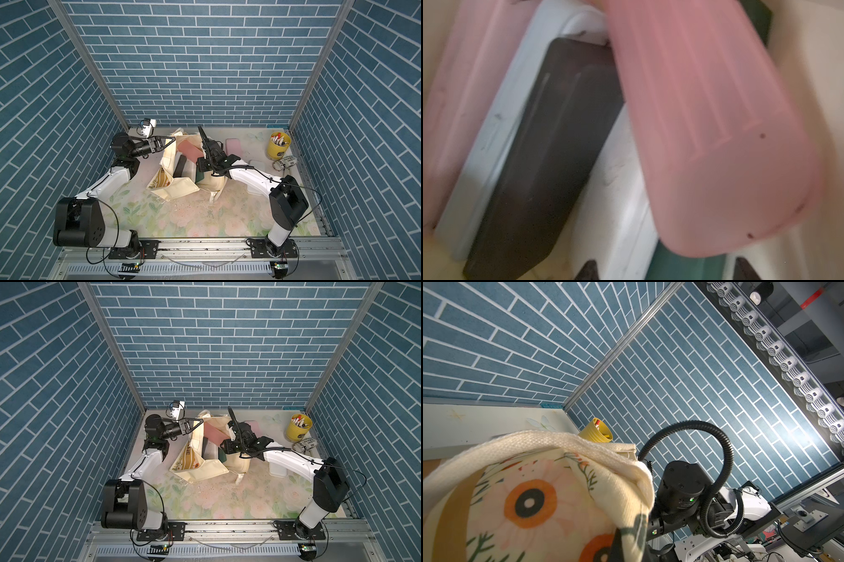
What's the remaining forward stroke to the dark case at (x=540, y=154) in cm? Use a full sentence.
The fingertips would draw even with the dark case at (x=540, y=154) after a forward move of 7.5 cm.
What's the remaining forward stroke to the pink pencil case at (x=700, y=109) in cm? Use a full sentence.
The approach depth from the fingertips to the pink pencil case at (x=700, y=109) is about 5.2 cm.
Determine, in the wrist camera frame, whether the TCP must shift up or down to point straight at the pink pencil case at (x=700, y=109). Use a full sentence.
Going by the hand-eye camera, the hand must shift toward the pink pencil case at (x=700, y=109) up.
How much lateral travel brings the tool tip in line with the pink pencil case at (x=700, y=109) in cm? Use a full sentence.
With respect to the gripper tips, the lateral displacement of the pink pencil case at (x=700, y=109) is 1.9 cm right.
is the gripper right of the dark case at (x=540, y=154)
yes
